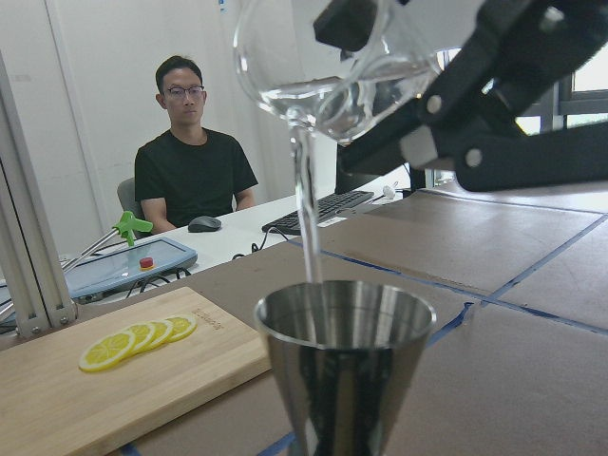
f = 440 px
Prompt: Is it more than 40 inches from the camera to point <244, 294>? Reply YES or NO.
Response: NO

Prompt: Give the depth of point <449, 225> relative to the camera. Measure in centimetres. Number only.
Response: 80.4

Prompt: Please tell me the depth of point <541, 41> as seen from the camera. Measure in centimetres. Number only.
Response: 11.4

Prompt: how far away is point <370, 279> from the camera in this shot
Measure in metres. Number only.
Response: 0.614

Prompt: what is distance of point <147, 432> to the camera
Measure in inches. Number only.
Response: 14.5

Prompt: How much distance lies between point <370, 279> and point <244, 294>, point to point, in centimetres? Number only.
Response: 17.7

